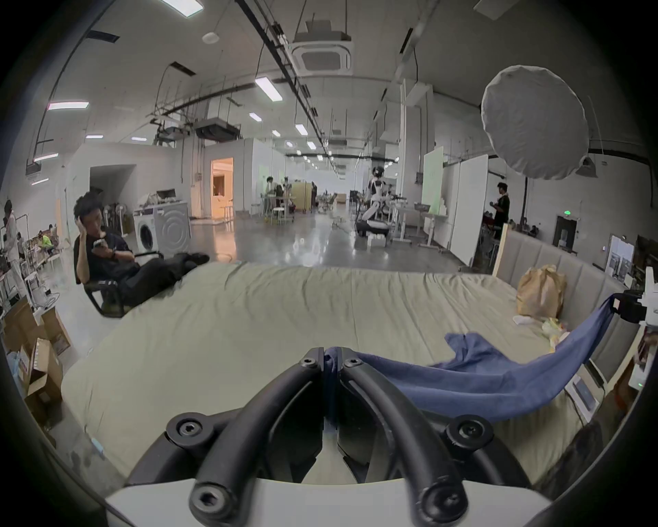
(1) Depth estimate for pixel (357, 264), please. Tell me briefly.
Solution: Approximately 272 centimetres.
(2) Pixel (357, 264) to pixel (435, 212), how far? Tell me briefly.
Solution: About 219 centimetres.
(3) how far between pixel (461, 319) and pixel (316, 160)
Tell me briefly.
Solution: Estimated: 741 centimetres.
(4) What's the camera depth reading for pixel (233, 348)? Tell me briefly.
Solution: That's 49 centimetres.
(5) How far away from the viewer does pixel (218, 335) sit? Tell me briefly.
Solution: I'd estimate 53 centimetres.
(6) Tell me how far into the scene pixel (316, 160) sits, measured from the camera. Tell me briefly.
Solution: Depth: 669 centimetres.
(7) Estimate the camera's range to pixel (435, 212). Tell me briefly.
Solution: That's 350 centimetres.
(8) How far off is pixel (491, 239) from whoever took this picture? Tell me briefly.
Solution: Estimated at 298 centimetres.
